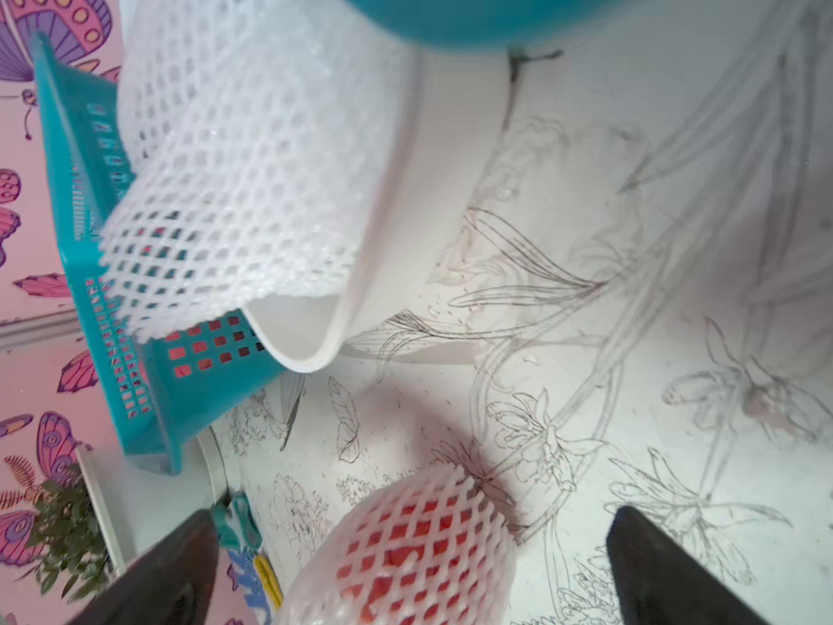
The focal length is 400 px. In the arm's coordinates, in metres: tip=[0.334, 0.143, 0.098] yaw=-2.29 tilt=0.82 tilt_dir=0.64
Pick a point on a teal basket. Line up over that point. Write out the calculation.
Teal basket: at (171, 381)
Going straight down, the gripper lands at: (579, 397)
Gap right in the image ~ -0.185 m
Gap up in the image ~ -0.028 m, after correcting for the viewing angle (in raw pixels, the point is above the landing spot)
Image right, in the arm's axes = (cos(yaw), sin(yaw)) = (cos(-2.29), sin(-2.29)) = (-0.659, -0.752)
Image up, in the arm's axes = (-sin(yaw), cos(yaw)) = (0.752, -0.659)
Move = gap right * image right + gap up * image up = -0.185 * (-0.659, -0.752) + (-0.028) * (0.752, -0.659) = (0.101, 0.158) m
Target = tip + move = (0.334, 0.143) + (0.101, 0.158) = (0.435, 0.301) m
Distance to move = sqrt(0.101**2 + 0.158**2) = 0.188 m
Lined up before moving (within 0.02 m)? 0.188 >= 0.02, so no
